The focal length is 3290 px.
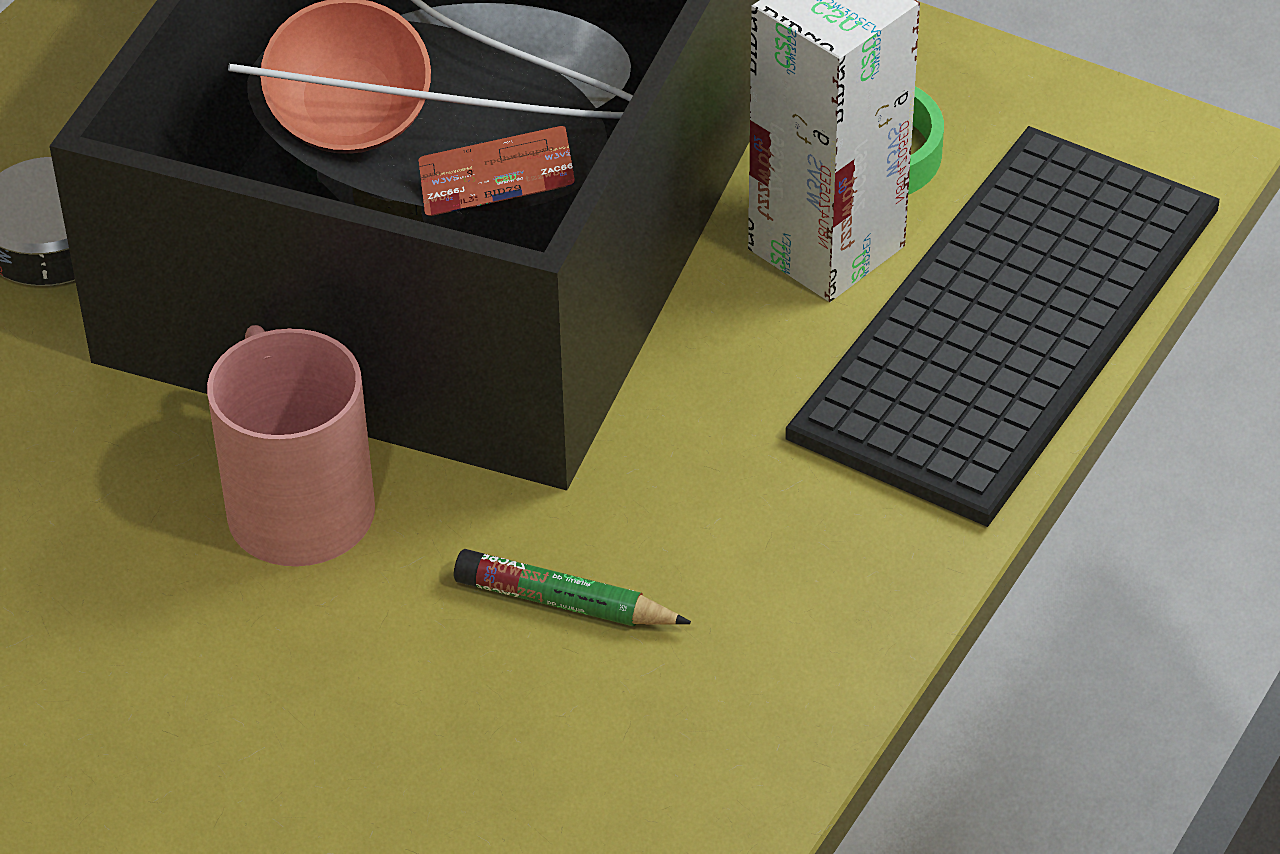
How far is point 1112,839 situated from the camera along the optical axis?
2633mm

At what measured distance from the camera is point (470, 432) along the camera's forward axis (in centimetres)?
185.2

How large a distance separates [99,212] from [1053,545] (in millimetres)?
1230

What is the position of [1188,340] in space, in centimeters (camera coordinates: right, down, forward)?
(50.3, -7.9, 301.7)

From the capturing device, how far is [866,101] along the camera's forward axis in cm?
186.6

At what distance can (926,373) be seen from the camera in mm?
1893

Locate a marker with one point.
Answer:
(560,590)

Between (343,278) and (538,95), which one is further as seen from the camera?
(538,95)

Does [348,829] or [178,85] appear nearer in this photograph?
[348,829]

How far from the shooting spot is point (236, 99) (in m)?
2.008

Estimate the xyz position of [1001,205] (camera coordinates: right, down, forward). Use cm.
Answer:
(21.8, -13.4, 199.0)

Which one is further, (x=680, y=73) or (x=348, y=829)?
(x=680, y=73)

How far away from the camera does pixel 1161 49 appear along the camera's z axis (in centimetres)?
330.0

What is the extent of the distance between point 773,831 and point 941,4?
179.4cm

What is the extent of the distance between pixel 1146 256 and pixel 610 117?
32.9cm

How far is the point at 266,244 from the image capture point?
180.2 centimetres

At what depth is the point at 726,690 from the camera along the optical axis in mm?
1757

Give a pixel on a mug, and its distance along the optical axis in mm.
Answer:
(296, 474), 1768 mm

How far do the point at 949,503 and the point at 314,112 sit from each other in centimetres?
43.3
